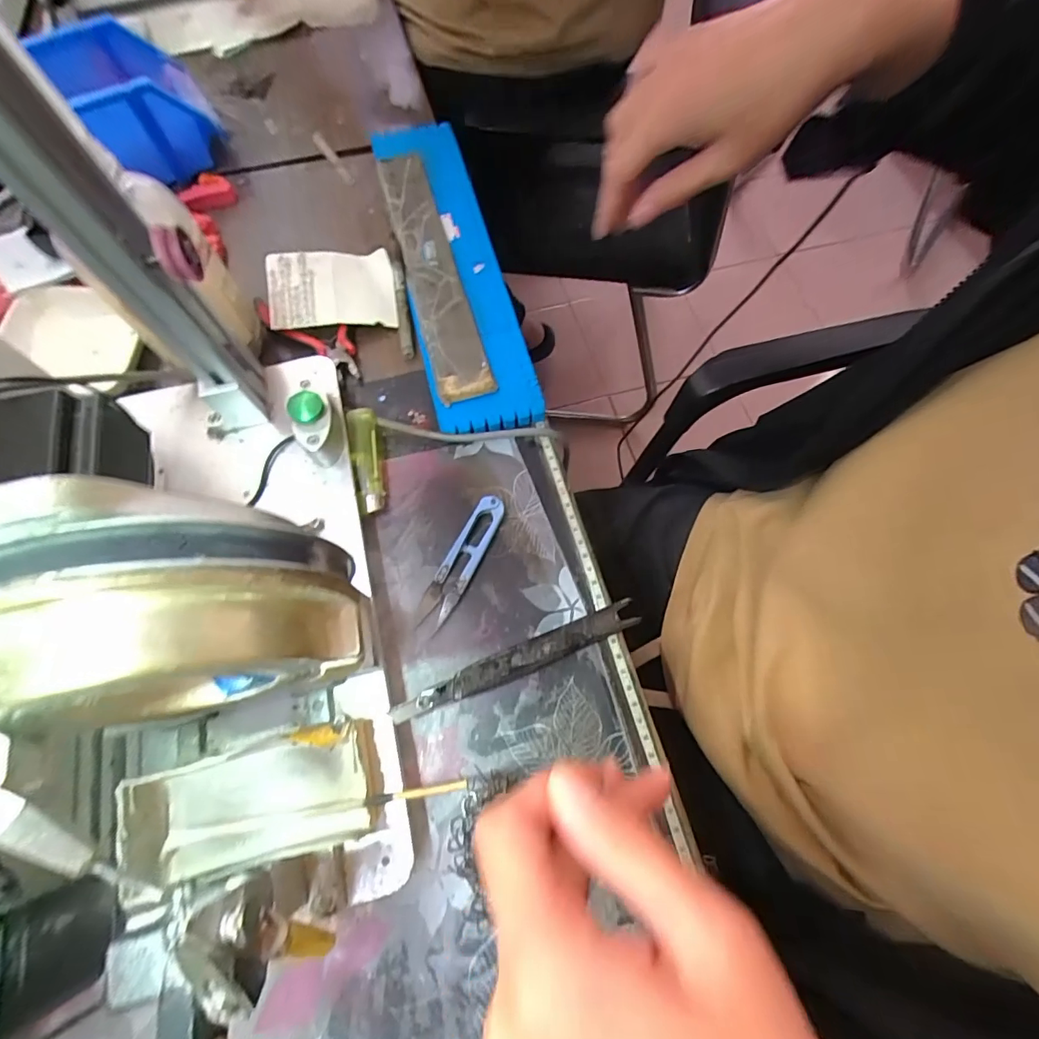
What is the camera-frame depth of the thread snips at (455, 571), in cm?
33.5
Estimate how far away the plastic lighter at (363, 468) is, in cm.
35.6
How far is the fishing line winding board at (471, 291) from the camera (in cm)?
41.6
